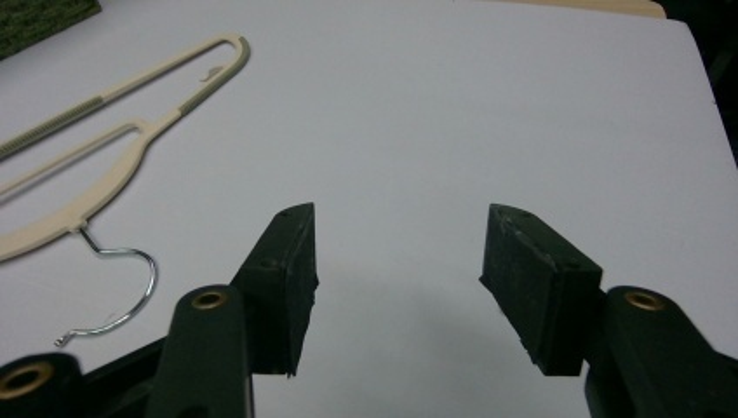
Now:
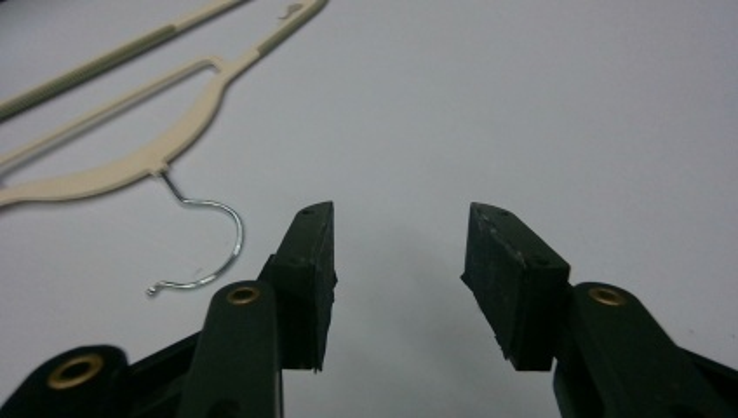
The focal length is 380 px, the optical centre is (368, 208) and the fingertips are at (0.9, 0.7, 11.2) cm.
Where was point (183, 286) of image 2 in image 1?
[95, 331]
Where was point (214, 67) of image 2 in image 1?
[138, 128]
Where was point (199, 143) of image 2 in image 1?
[120, 198]
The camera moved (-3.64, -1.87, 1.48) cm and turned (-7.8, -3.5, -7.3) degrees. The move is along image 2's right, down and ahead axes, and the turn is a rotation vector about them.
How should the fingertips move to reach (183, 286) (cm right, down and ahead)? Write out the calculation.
Same point in image 1: (95, 331)
Lens distortion: small
Without the rotation = (95, 331) rotated by (7.8, 3.5, 7.3) degrees = (126, 241)
Parallax in x = 126 - 183 = -57 px
Pixels from centre = 126 - 368 = -242 px
Depth = (focal length · move right - pixels from centre · move ahead) / parallax = (380 · (-3.64) - (-242) · 1.48) / (-57) = (-1383.2 - (-358.16)) / (-57) = -1025.04 / (-57) = 18.0 cm
Right of the camera = (x - centre x) · depth / focal length = (183 - 368) · 18.0 / 380 = -8.8 cm
Down from the camera = (y - centre y) · depth / focal length = (286 - 208) · 18.0 / 380 = 3.7 cm
From the fingertips = (right, down, depth) - fingertips = (-8.8, 3.7, 18.0) - (0.9, 0.7, 11.2) = (-9.7, 3.0, 6.8) cm
If I closed now, would that point be between the fingertips? no
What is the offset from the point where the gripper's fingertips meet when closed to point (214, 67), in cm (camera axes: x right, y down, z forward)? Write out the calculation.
Same point in image 1: (138, 128)
Lens distortion: small
Without the rotation = (138, 128) rotated by (7.8, 3.5, 7.3) degrees = (175, 48)
Parallax in x = 175 - 214 = -39 px
Pixels from centre = 175 - 368 = -193 px
Depth = (focal length · move right - pixels from centre · move ahead) / parallax = (380 · (-3.64) - (-193) · 1.48) / (-39) = (-1383.2 - (-285.64)) / (-39) = -1097.56 / (-39) = 28.1 cm
Right of the camera ≈ -11.5 cm
Down from the camera ≈ -10.6 cm
From the fingertips = (right, down, depth) - fingertips = (-11.5, -10.6, 28.1) - (0.9, 0.7, 11.2) = (-12.4, -11.3, 16.9) cm
If I closed now, would that point be between the fingertips? no
